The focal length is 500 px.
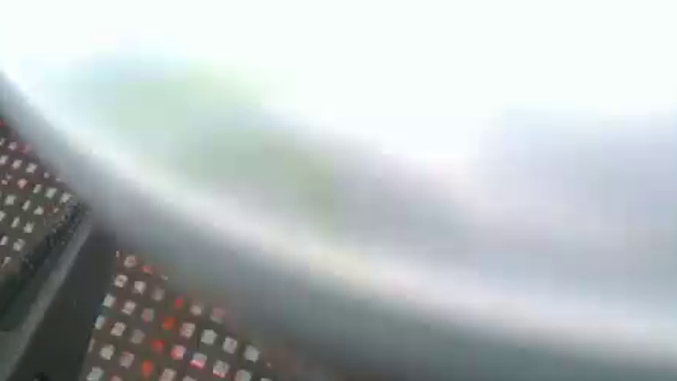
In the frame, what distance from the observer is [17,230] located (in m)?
0.26

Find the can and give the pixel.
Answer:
(408, 117)

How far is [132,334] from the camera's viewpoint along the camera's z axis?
224mm

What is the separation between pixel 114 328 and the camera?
226 millimetres

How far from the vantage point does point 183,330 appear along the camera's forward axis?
0.23 metres

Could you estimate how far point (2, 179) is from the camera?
0.887ft
